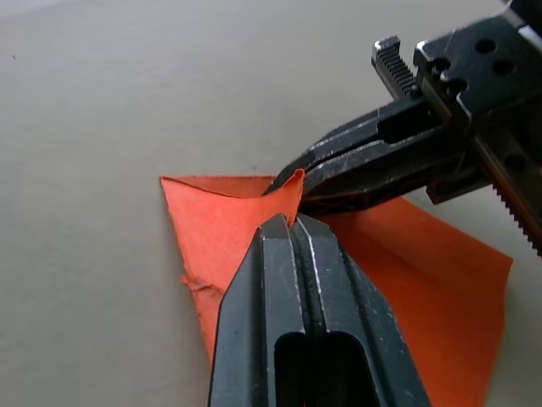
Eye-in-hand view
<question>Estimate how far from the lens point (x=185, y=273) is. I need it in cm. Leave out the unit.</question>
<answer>12.8</answer>
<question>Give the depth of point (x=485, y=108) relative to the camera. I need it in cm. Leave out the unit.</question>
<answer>10.7</answer>
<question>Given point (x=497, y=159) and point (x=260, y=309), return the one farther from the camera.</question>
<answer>point (x=497, y=159)</answer>
